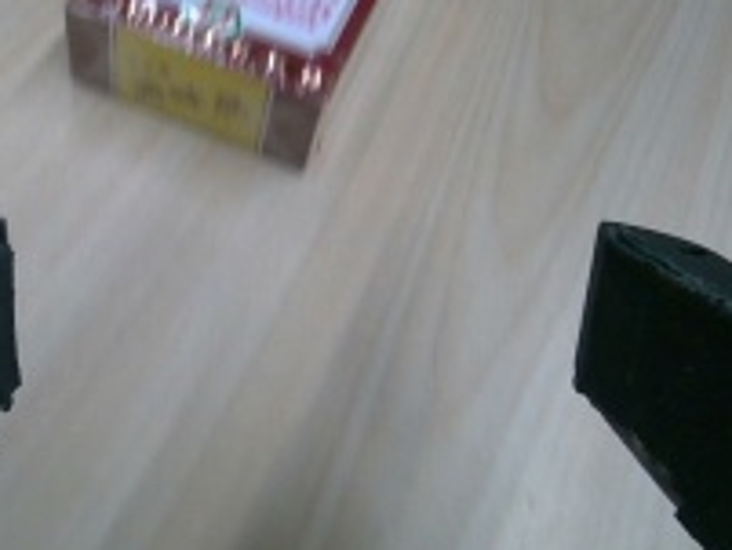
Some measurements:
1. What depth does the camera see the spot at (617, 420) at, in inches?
~3.7 inches
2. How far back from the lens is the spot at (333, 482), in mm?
~143 millimeters
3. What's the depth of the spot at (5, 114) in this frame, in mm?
~162 millimeters
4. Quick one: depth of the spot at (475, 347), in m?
~0.163 meters
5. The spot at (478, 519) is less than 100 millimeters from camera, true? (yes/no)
no
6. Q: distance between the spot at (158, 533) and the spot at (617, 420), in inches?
~3.0 inches
